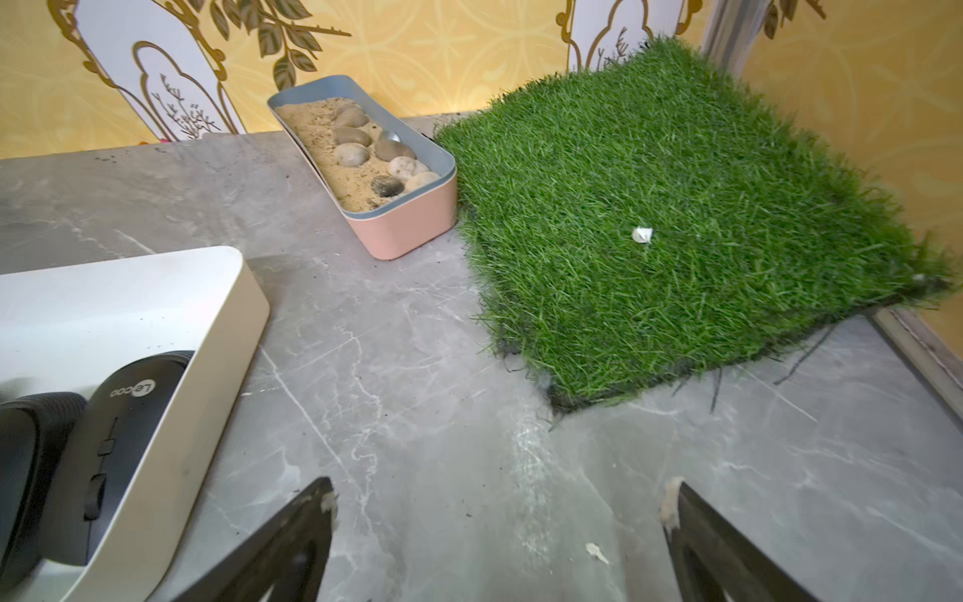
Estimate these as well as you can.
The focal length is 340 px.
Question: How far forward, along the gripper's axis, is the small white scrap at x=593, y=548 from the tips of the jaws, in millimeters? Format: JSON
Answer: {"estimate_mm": 26}

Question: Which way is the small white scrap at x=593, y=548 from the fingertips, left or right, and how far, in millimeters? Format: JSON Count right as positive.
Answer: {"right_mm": 42}

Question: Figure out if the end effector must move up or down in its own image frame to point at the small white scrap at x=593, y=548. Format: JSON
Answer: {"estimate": "down"}

